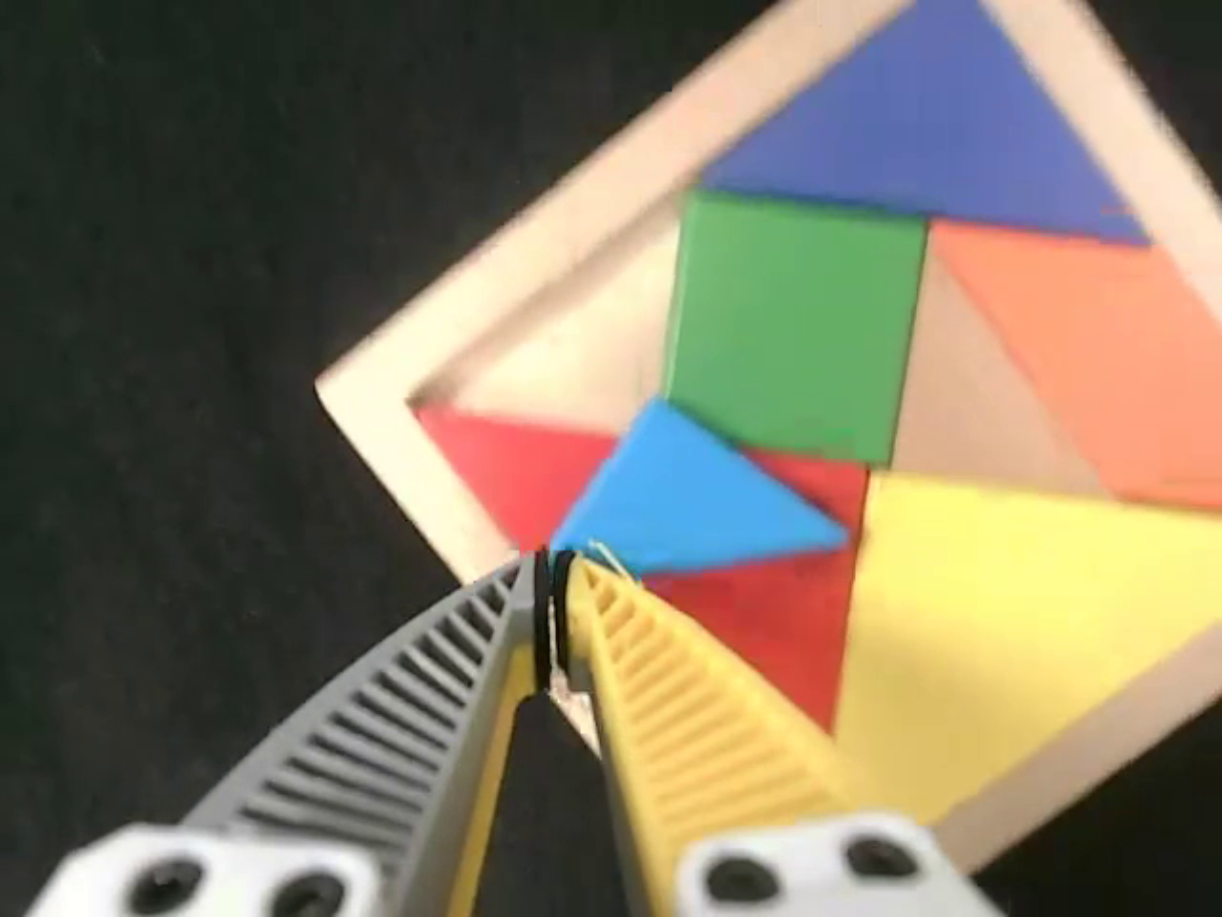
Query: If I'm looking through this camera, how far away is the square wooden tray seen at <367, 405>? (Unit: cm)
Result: 13.5 centimeters.
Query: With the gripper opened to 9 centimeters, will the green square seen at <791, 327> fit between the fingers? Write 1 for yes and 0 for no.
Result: 1
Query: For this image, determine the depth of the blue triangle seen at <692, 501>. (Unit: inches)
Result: 5.0 inches.
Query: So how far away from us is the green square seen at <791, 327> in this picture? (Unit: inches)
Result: 5.1 inches.
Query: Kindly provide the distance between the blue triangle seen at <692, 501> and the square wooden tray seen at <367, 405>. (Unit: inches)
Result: 2.1 inches.
